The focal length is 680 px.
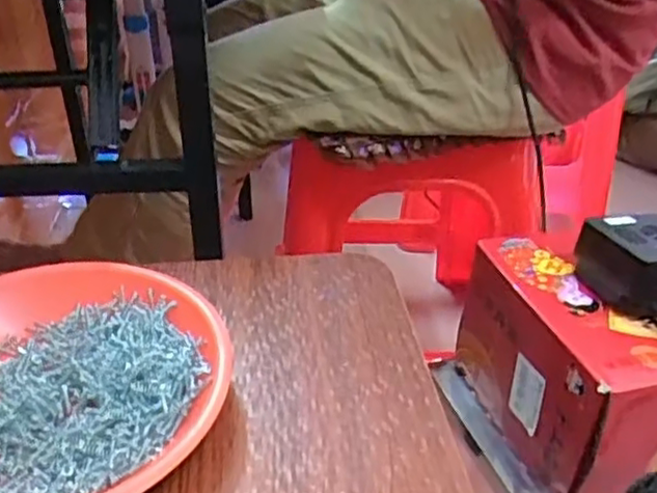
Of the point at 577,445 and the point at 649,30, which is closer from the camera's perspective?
the point at 577,445

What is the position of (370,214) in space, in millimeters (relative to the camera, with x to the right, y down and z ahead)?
(70, -56, 1206)

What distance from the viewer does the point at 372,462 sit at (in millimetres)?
343

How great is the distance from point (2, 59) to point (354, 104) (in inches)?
42.72

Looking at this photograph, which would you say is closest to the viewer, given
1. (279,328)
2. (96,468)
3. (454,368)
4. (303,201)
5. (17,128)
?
(96,468)

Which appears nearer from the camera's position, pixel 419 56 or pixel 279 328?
pixel 279 328

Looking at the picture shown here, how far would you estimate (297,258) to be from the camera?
1.540 feet

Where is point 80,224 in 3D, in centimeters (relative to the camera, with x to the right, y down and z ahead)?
(-34.6, -3.1, 91.6)

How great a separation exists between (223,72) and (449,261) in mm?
666

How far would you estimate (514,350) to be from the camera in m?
0.597

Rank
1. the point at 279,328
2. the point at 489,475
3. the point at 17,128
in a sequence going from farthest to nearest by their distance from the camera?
the point at 17,128 > the point at 489,475 > the point at 279,328

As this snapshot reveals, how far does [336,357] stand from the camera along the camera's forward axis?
0.401 m

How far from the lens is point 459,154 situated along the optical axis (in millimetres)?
797

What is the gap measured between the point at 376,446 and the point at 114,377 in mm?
138

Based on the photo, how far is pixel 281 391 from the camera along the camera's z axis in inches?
15.15

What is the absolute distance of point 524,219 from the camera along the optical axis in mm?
921

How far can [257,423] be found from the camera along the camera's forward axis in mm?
354

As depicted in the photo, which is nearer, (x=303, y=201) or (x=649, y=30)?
(x=649, y=30)

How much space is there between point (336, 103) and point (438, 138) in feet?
0.401

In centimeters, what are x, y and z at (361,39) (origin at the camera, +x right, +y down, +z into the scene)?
(3.3, -21.5, 72.5)

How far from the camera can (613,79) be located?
30.09 inches

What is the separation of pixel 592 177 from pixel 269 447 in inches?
45.00

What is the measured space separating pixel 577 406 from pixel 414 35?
403 millimetres
